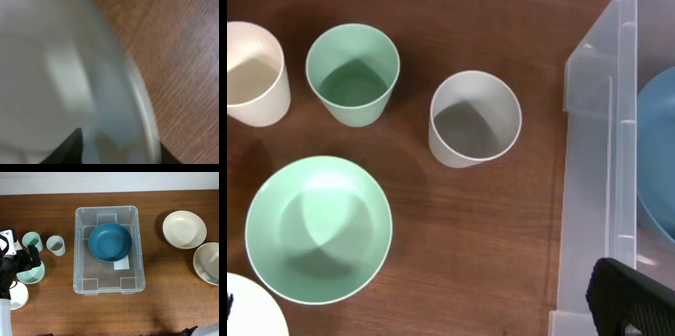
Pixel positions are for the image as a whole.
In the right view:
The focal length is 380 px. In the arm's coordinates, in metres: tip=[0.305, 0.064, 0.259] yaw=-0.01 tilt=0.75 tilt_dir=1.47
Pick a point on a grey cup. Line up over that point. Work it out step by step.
Grey cup: at (473, 117)
Going straight down, the gripper lands at: (386, 265)
Error right in the picture ≈ 0.084 m
Error up in the picture ≈ 0.144 m
Picture right, in the arm's axes = (cos(yaw), sin(yaw)) = (cos(-0.01), sin(-0.01)) = (1.000, -0.010)
Picture up, in the arm's axes = (-sin(yaw), cos(yaw)) = (0.010, 1.000)
Move = error right × picture right + error up × picture up = 0.084 × (1.000, -0.010) + 0.144 × (0.010, 1.000) = (0.085, 0.143) m
New position = tip + move = (0.305, 0.064) + (0.085, 0.143) = (0.390, 0.207) m
Length of the move = √(0.085² + 0.143²) = 0.166 m
Lined up before the move (within 0.02 m)? 0.166 ≥ 0.02, so no
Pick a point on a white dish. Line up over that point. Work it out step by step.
White dish: at (254, 321)
Going straight down, the gripper lands at: (386, 265)
Error right in the picture ≈ -0.112 m
Error up in the picture ≈ -0.047 m
Picture right, in the arm's axes = (cos(yaw), sin(yaw)) = (cos(-0.01), sin(-0.01)) = (1.000, -0.010)
Picture up, in the arm's axes = (-sin(yaw), cos(yaw)) = (0.010, 1.000)
Move = error right × picture right + error up × picture up = -0.112 × (1.000, -0.010) + (-0.047) × (0.010, 1.000) = (-0.112, -0.046) m
New position = tip + move = (0.305, 0.064) + (-0.112, -0.046) = (0.193, 0.018) m
Length of the move = √((-0.112)² + (-0.046)²) = 0.121 m
Lined up before the move (within 0.02 m)? 0.121 ≥ 0.02, so no
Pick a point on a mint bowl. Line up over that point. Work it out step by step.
Mint bowl: at (318, 227)
Going straight down, the gripper lands at: (386, 265)
Error right in the picture ≈ -0.065 m
Error up in the picture ≈ 0.033 m
Picture right, in the arm's axes = (cos(yaw), sin(yaw)) = (cos(-0.01), sin(-0.01)) = (1.000, -0.010)
Picture up, in the arm's axes = (-sin(yaw), cos(yaw)) = (0.010, 1.000)
Move = error right × picture right + error up × picture up = -0.065 × (1.000, -0.010) + 0.033 × (0.010, 1.000) = (-0.065, 0.034) m
New position = tip + move = (0.305, 0.064) + (-0.065, 0.034) = (0.240, 0.098) m
Length of the move = √((-0.065)² + 0.034²) = 0.073 m
Lined up before the move (within 0.02 m)? 0.073 ≥ 0.02, so no
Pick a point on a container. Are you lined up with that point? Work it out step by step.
Container: at (586, 169)
Going straight down, the gripper lands at: (386, 265)
Error right in the picture ≈ 0.176 m
Error up in the picture ≈ 0.084 m
Picture right, in the arm's axes = (cos(yaw), sin(yaw)) = (cos(-0.01), sin(-0.01)) = (1.000, -0.010)
Picture up, in the arm's axes = (-sin(yaw), cos(yaw)) = (0.010, 1.000)
Move = error right × picture right + error up × picture up = 0.176 × (1.000, -0.010) + 0.084 × (0.010, 1.000) = (0.177, 0.082) m
New position = tip + move = (0.305, 0.064) + (0.177, 0.082) = (0.482, 0.146) m
Length of the move = √(0.177² + 0.082²) = 0.195 m
Lined up (within 0.02 m)? 0.195 ≥ 0.02, so no
